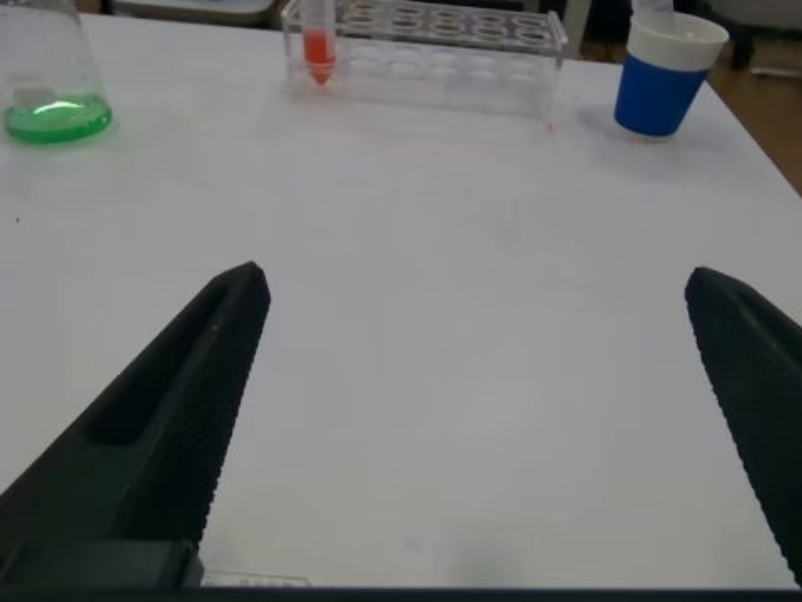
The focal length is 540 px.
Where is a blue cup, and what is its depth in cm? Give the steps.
Pixel: (677, 40)
Edge pixels: (624, 67), (700, 81)
Apparent size = sqrt((700 - 624)**2 + (81 - 67)**2) = 77 px
Real size ~ 6.2 cm
Distance from the camera = focal length * real size / apparent size = 540 * 6.2 / 77 = 43.5 cm
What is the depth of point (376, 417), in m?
0.262
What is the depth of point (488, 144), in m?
0.461
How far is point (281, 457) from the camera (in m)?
0.243
